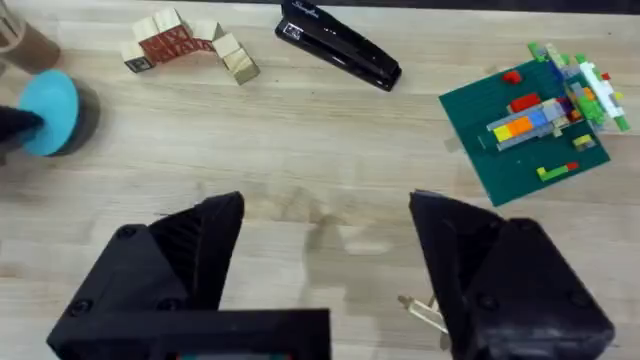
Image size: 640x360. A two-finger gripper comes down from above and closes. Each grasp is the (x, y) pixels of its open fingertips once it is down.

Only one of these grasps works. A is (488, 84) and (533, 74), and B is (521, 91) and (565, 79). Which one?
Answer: A

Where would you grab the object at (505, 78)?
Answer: [[497, 68], [524, 89]]

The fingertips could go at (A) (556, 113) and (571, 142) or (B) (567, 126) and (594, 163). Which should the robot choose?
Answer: B

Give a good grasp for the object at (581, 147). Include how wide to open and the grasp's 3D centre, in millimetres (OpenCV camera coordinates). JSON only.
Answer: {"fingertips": [[574, 131], [588, 157]], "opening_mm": 37, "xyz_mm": [323, -38, 459]}

